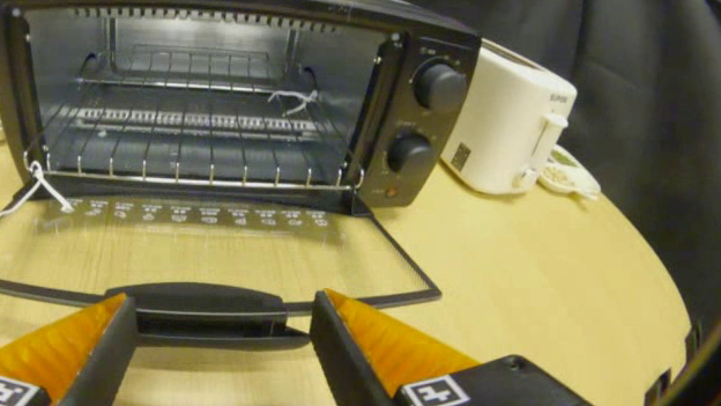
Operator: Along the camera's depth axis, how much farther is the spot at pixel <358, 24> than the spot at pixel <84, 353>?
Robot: It's 11.7 centimetres farther away.
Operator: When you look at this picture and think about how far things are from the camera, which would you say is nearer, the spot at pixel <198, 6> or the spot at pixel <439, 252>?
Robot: Should be the spot at pixel <198, 6>.
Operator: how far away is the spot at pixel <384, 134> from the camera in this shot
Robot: It's roughly 25.5 centimetres from the lens.
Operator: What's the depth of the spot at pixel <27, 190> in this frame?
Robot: About 19.2 centimetres.
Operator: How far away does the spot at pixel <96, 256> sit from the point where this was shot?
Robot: Maybe 19.9 centimetres.
